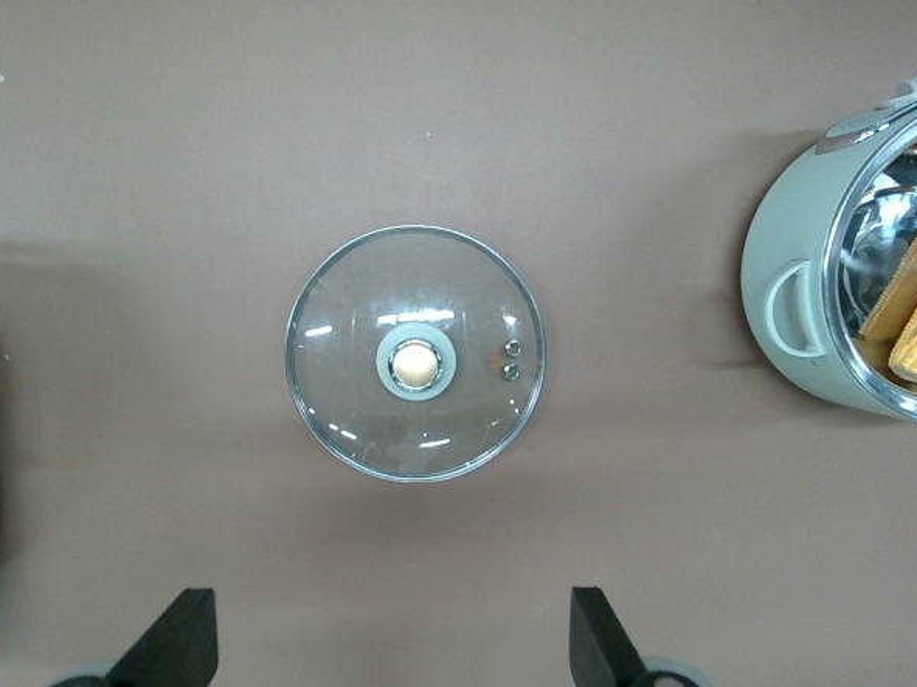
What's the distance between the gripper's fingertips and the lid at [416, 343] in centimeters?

~37.3 cm

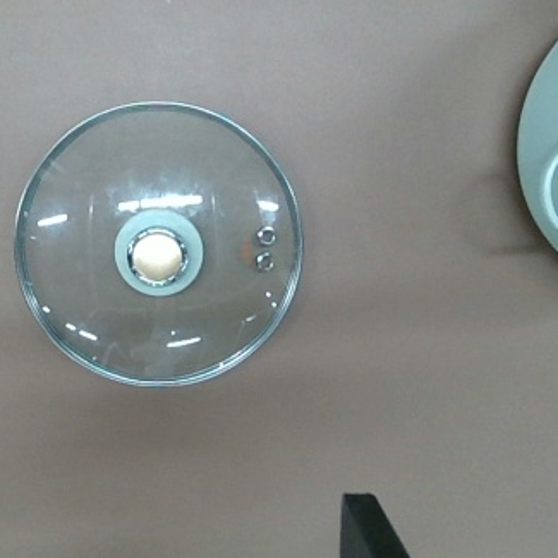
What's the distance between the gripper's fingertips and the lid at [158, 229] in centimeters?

~37.9 cm

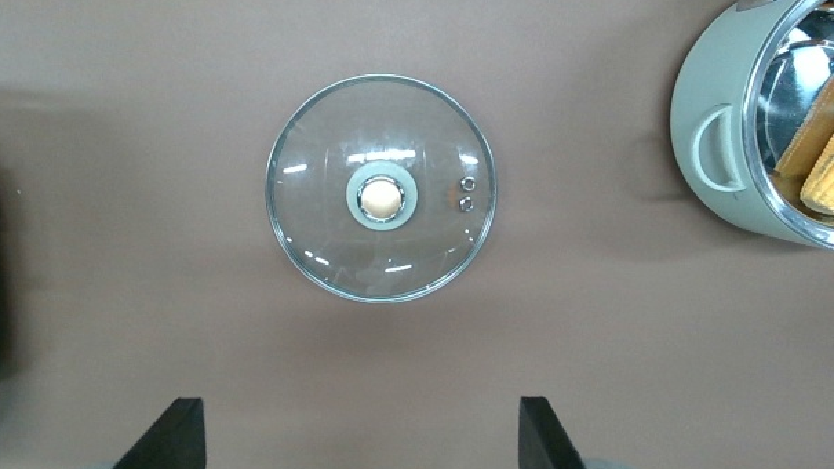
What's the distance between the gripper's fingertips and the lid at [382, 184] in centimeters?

~36.6 cm

